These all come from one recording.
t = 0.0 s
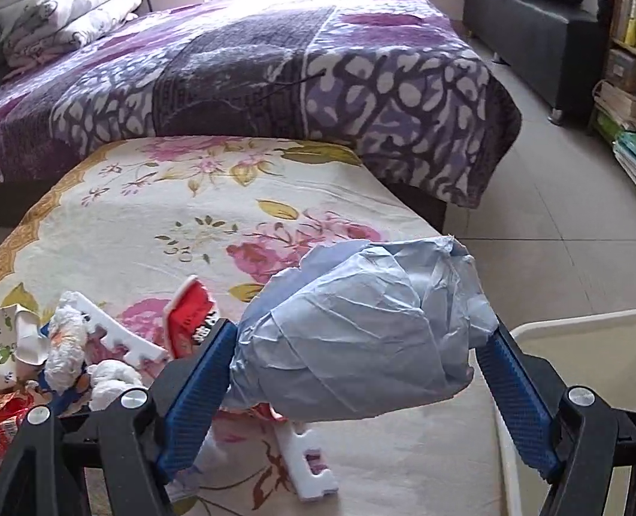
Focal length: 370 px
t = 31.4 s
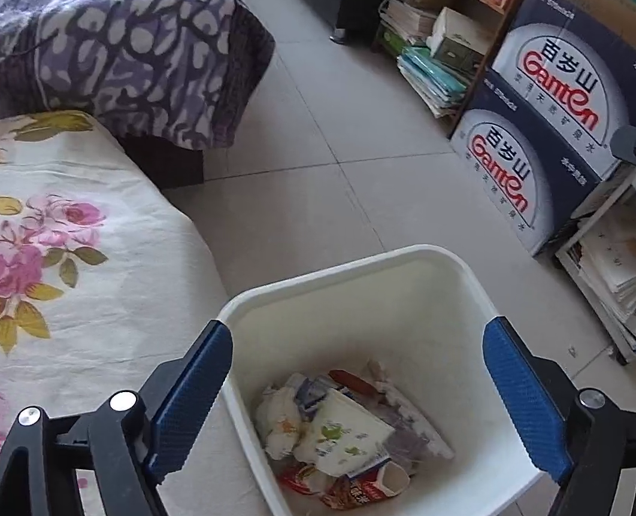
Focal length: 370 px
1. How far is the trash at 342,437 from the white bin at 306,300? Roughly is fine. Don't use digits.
Seven inches.
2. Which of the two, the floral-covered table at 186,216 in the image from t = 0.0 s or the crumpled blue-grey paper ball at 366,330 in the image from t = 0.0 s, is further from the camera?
The floral-covered table.
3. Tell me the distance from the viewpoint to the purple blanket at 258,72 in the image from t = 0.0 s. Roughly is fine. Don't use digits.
Twenty inches.
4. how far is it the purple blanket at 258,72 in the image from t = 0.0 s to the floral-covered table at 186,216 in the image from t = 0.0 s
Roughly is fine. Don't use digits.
Eleven inches.
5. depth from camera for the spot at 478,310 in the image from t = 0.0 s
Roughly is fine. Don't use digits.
Four inches.
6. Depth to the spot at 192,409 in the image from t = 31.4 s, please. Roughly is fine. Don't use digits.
Three inches.
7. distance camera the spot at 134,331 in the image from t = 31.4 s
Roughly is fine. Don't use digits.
Nine inches.
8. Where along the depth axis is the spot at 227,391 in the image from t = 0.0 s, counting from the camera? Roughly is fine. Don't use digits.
Four inches.
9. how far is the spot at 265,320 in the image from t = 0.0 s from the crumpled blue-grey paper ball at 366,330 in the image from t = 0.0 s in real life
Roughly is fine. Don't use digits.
One inch.
